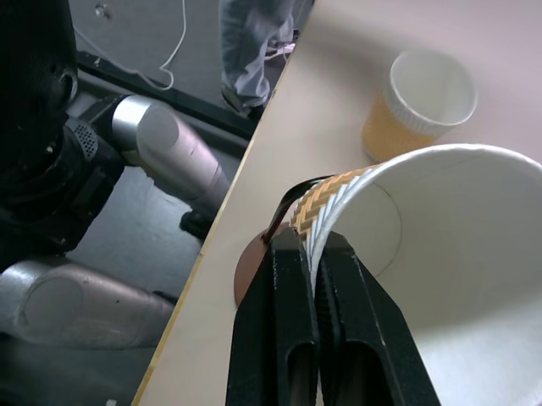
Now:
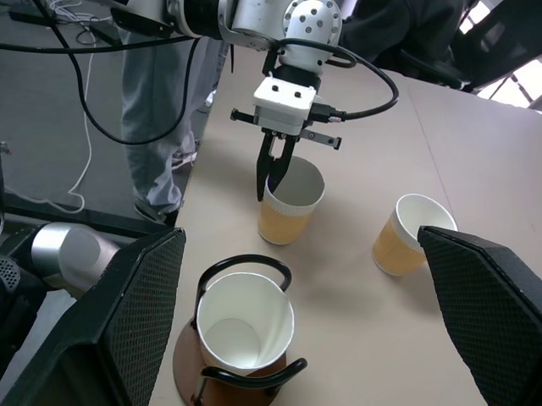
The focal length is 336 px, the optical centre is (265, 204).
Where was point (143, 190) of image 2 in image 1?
[232, 76]
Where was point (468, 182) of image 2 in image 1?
out of view
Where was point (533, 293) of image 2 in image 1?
on the gripper
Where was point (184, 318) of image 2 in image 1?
[255, 229]
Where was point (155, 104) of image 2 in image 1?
out of view
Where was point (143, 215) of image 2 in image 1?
[228, 104]
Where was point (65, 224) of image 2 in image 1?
[147, 99]
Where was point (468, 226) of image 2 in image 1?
out of view
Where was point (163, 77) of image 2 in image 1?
out of view
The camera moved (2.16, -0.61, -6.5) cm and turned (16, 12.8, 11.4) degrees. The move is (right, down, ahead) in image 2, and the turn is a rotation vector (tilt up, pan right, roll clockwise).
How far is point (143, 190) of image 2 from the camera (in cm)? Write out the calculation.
Match in image 1: (232, 76)
Lens distortion: small
Without the rotation = (232, 76) rotated by (-16, -12.8, -11.4) degrees = (142, 188)
Shift in y = 188 - 190 = -2 px, too small to triangulate
Depth ≈ 111.2 cm
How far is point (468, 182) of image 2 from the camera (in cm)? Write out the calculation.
Match in image 1: out of view, so can't triangulate
Depth ≈ 56.1 cm
